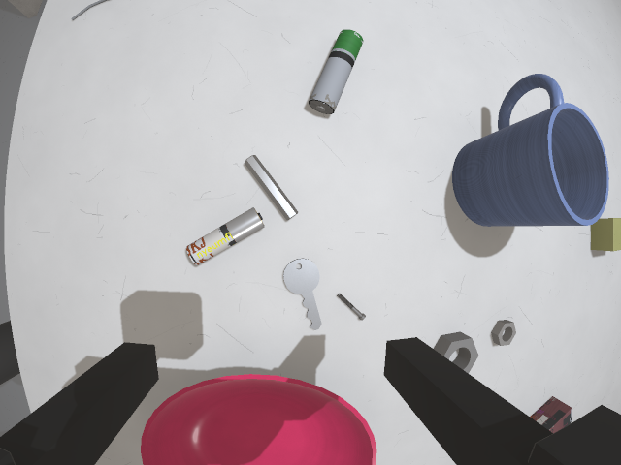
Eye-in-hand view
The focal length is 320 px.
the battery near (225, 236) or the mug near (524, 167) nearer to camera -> the mug
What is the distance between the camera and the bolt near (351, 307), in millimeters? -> 206 mm
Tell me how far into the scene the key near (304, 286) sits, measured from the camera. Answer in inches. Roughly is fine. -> 8 in
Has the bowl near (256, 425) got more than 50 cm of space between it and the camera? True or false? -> false
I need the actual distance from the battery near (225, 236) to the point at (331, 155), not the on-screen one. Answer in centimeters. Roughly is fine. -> 9 cm
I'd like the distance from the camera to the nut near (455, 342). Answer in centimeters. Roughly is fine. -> 20 cm
